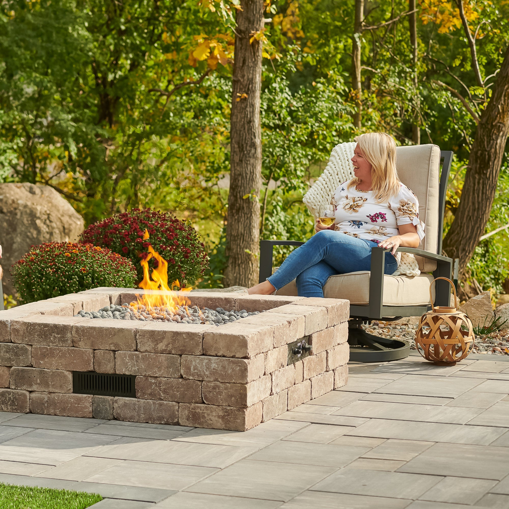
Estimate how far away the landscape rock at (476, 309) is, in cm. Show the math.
Endpoints: (462, 311), (488, 291)
True size ≈ 26.7 cm
Size in the image = √((488 − 462)² + (311 − 291)²) = 33 px
Focal length ≈ 1400 px
Distance from the camera = focal length × true size / size in the image = 1400 × 26.7 / 33 = 1132.7 cm
